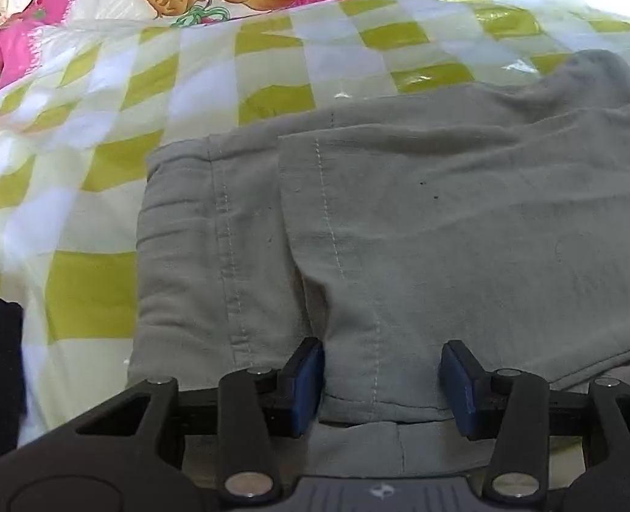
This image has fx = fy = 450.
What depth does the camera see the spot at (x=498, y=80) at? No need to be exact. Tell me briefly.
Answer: The spot at (x=498, y=80) sits about 276 millimeters away.
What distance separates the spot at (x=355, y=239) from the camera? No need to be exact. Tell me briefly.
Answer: I'd say 171 millimeters.
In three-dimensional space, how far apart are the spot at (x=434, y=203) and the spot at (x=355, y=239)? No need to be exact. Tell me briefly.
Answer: About 38 millimeters.
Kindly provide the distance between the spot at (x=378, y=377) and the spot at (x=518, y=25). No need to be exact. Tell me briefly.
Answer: Straight line: 364 millimeters.
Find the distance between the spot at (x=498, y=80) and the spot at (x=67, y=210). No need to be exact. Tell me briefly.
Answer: About 295 millimeters.
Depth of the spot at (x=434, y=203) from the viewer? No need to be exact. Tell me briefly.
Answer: It's roughly 180 millimeters from the lens.
